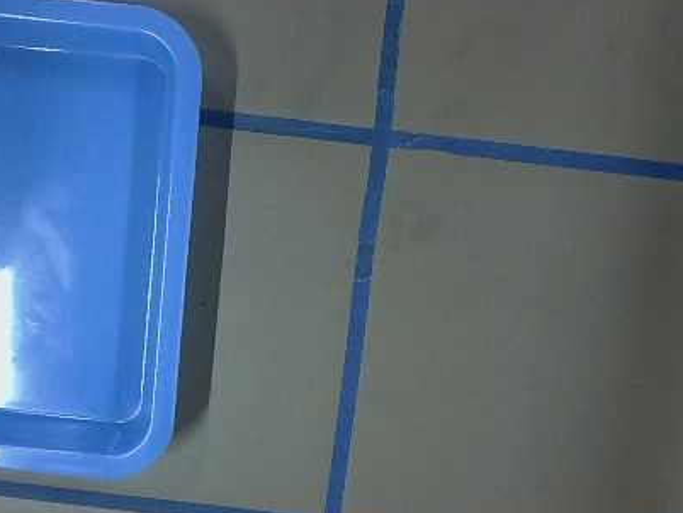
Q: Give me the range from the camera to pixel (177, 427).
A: 480 mm
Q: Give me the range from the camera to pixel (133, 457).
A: 448 mm
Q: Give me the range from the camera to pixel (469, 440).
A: 482 mm
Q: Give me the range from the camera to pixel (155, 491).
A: 485 mm
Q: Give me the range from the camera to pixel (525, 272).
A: 470 mm
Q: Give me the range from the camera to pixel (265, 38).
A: 454 mm
